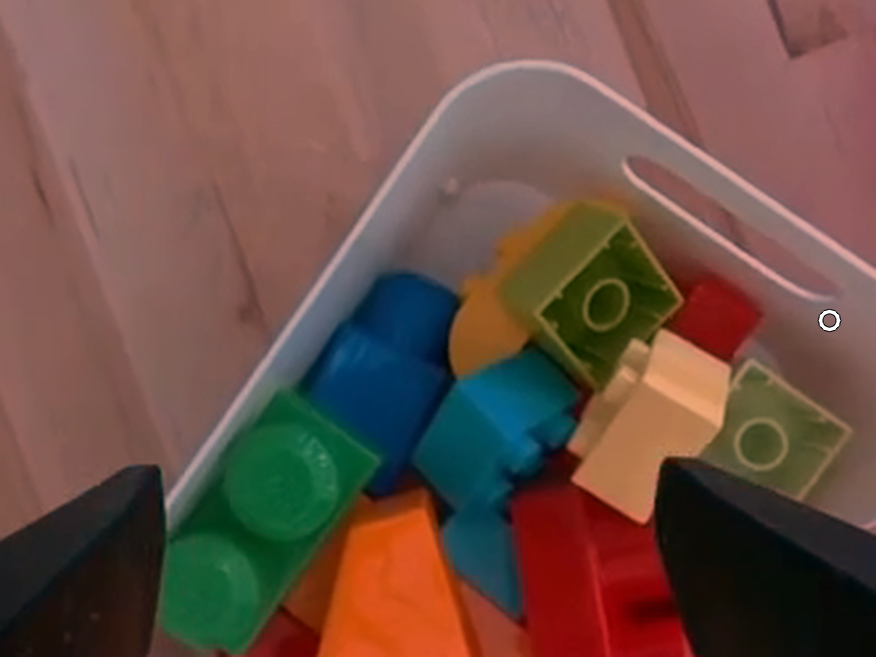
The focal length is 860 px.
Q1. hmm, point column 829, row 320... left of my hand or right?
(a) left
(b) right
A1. b

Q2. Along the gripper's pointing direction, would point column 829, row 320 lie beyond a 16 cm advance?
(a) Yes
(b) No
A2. b

